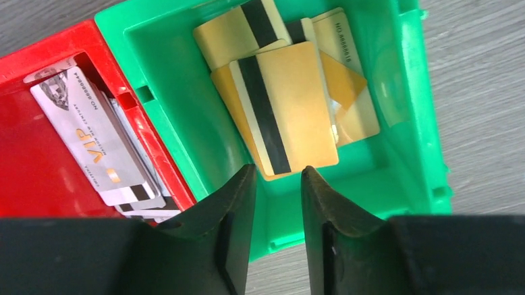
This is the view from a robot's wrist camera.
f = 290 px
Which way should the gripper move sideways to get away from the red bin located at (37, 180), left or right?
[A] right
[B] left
A
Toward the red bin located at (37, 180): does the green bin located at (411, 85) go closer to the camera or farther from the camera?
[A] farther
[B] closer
A
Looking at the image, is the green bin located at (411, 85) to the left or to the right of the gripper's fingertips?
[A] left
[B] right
B
